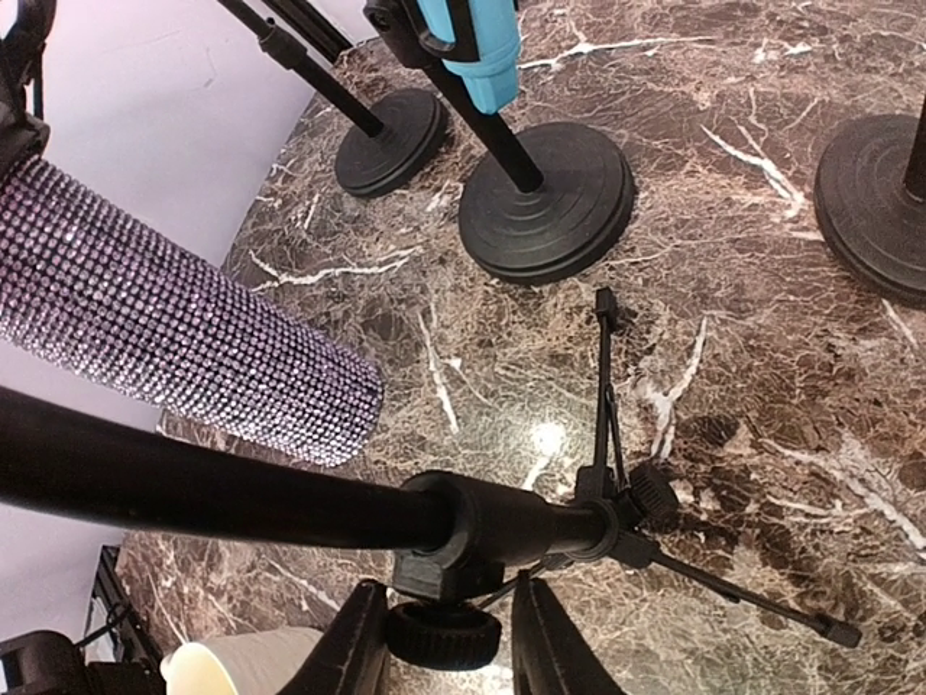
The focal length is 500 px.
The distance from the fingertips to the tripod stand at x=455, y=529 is 27 mm.
